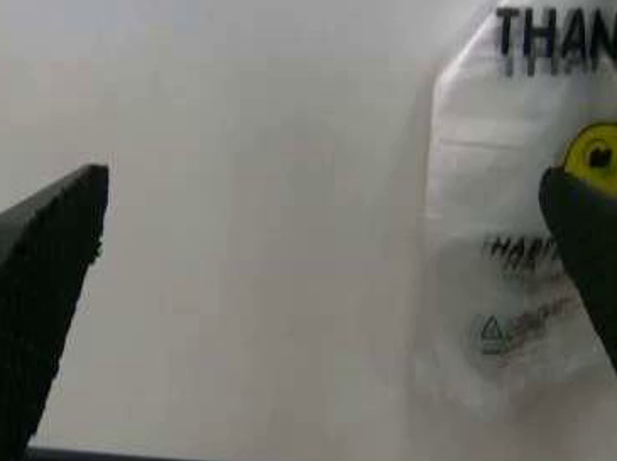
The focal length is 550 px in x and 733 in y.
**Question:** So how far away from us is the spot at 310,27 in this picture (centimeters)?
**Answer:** 47.6cm

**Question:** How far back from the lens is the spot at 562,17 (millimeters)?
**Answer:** 439mm

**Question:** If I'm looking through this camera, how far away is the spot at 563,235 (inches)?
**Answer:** 4.6in

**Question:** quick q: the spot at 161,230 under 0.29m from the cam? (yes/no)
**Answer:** no

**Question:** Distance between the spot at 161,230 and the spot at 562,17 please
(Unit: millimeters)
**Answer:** 383mm

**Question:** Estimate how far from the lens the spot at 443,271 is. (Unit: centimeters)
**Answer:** 48.7cm

